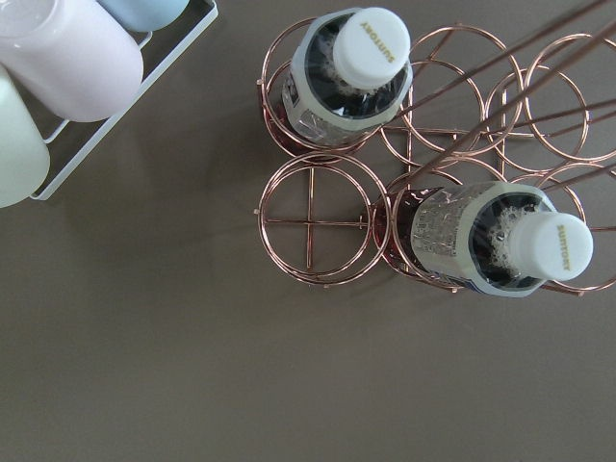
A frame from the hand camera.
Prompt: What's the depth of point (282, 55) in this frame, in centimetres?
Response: 39.7 centimetres

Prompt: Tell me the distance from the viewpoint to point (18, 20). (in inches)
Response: 8.8 inches

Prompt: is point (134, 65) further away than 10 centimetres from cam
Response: Yes

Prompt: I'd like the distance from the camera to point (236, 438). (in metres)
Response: 0.392 metres

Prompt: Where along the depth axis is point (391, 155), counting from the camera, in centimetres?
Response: 40.5 centimetres

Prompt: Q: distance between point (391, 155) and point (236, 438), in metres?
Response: 0.286 metres

